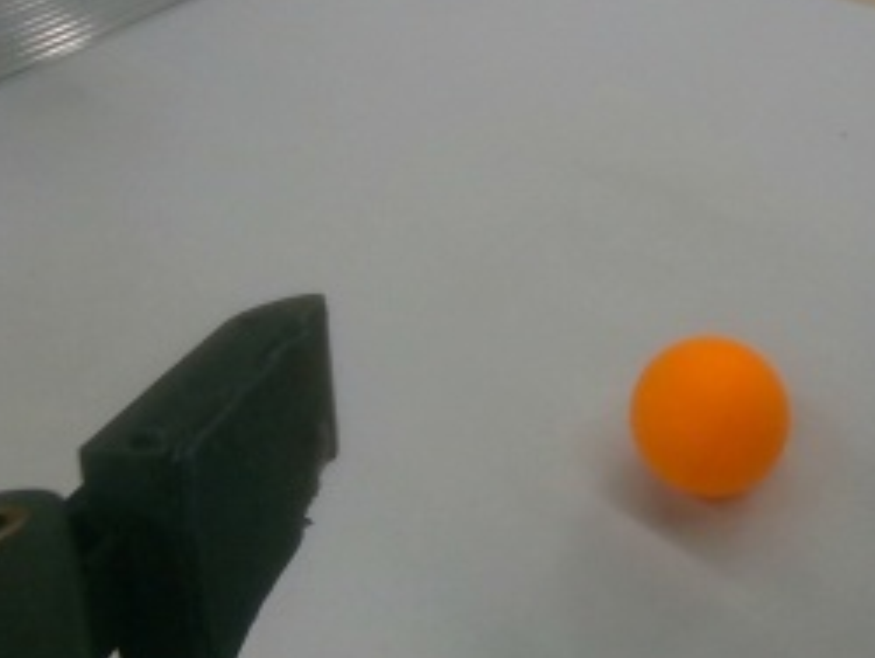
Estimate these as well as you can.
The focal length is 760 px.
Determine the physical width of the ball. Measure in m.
Roughly 0.039 m
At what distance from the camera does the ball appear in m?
Roughly 0.185 m
